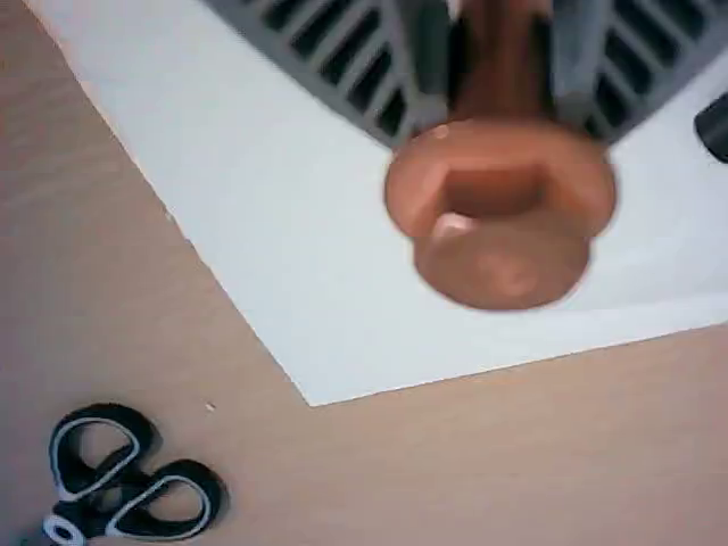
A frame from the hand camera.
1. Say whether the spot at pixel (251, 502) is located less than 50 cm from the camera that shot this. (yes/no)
yes
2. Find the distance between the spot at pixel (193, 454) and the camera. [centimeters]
26.4 cm
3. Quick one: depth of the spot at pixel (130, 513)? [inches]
9.9 in
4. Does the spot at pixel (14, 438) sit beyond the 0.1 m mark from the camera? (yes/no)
yes
